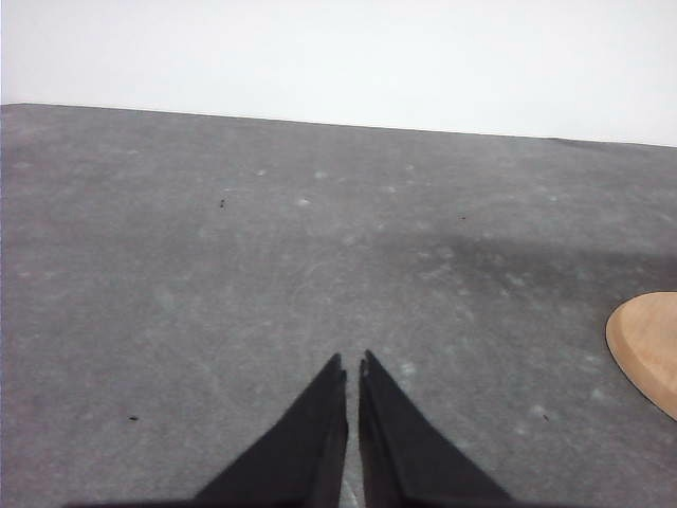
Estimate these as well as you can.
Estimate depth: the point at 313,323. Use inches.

Estimated at 12.8 in.

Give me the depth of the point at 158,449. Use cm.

The camera is 23.5 cm from the point at 158,449.

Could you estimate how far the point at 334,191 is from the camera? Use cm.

I'd estimate 51.5 cm.

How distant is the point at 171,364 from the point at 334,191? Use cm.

28.1 cm or so.

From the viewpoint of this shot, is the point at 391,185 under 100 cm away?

Yep

